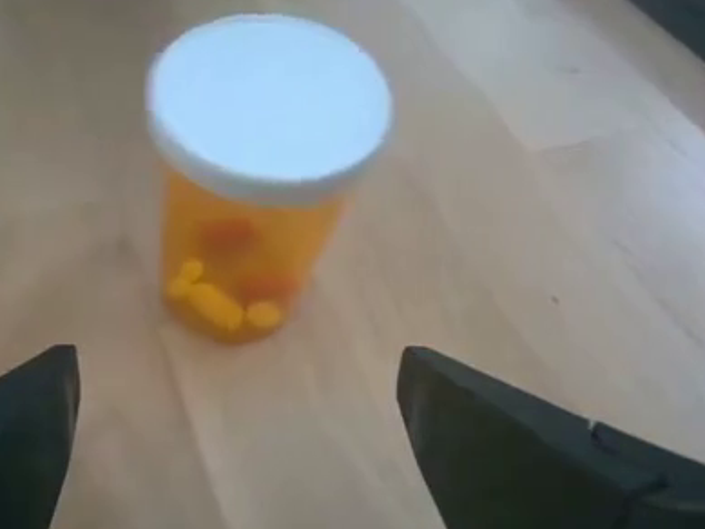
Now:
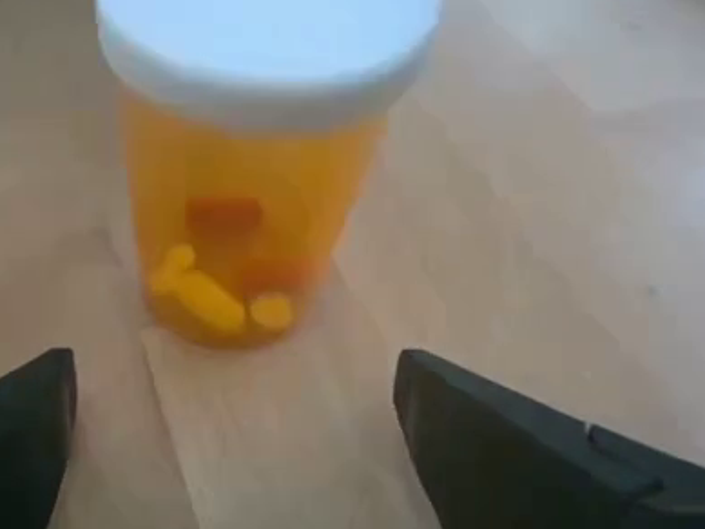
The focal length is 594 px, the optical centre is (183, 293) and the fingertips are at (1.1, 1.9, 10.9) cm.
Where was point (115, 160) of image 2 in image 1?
[142, 192]
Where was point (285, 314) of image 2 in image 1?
[274, 316]
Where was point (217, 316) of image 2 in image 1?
[221, 317]
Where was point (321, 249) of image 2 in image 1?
[302, 270]
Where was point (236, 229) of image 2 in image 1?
[237, 248]
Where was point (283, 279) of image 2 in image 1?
[274, 291]
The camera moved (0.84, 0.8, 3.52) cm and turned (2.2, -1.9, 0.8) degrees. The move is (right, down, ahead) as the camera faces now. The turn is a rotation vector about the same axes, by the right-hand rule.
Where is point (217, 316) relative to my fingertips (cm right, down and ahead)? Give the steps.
In image 1: (221, 317)
Lens distortion: small
Corrected for the turn = (221, 317) rotated by (-2.2, 1.9, -0.8) degrees = (241, 339)
Shift in x = 241 − 217 = 24 px
Pixels from centre = 241 − 183 = 58 px
Depth = (focal length × move right − pixels from centre × move ahead) / shift = (594 × 0.84 − 58 × 3.52) / 24 = (498.96 − 204.16) / 24 = 294.8 / 24 = 12.3 cm
Right of the camera = (x − centre x) × depth / focal length = (217 − 183) × 12.3 / 594 = 0.7 cm
Down from the camera = (y − centre y) × depth / focal length = (316 − 293) × 12.3 / 594 = 0.5 cm
Offset = (right, down, depth) − fingertips = (0.7, 0.5, 12.3) − (1.1, 1.9, 10.9) = (-0.4, -1.4, 1.4) cm
Between the fingers? no
